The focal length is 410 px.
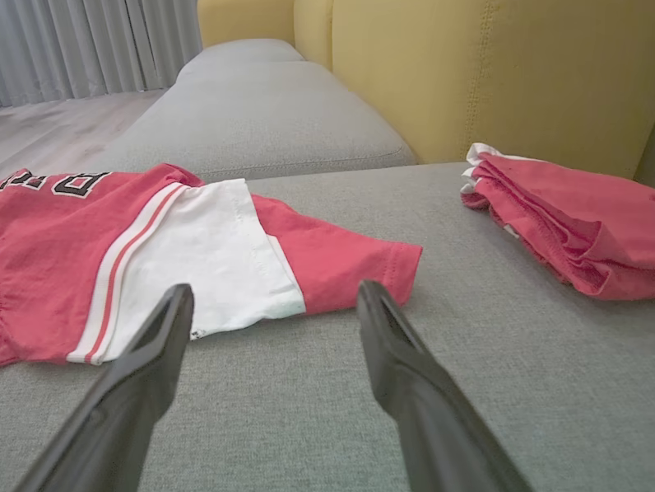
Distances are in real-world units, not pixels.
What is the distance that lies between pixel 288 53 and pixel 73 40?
235.5 cm

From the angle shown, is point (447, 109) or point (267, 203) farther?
point (447, 109)

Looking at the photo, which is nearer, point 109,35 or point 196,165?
point 196,165

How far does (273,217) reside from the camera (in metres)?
0.292

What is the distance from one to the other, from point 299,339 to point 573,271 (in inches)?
6.48

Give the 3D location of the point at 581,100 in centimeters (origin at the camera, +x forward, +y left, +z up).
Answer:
(59.2, -33.5, 19.4)

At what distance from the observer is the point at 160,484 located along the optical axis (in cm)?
15.7

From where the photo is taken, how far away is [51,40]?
9.786 feet

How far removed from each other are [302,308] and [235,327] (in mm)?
39

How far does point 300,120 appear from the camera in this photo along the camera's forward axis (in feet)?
2.330

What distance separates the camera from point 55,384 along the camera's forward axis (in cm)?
19.1

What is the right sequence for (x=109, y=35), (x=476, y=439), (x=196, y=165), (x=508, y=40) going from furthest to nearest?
(x=109, y=35) > (x=196, y=165) > (x=508, y=40) > (x=476, y=439)

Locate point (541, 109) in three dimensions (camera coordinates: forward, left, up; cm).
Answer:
(58.9, -28.3, 18.2)

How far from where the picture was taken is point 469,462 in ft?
0.202

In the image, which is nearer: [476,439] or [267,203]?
[476,439]

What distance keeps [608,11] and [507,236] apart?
407 millimetres

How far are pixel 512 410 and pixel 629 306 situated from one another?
0.118 metres

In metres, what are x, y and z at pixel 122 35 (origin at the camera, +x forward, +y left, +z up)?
(3.069, 1.627, 1.683)

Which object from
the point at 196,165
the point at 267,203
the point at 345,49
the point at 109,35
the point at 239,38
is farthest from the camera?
the point at 109,35

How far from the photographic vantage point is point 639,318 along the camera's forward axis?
24.9 centimetres

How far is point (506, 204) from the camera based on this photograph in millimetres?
297

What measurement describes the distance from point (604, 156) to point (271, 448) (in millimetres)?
671

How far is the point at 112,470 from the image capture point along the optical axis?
5.8 cm
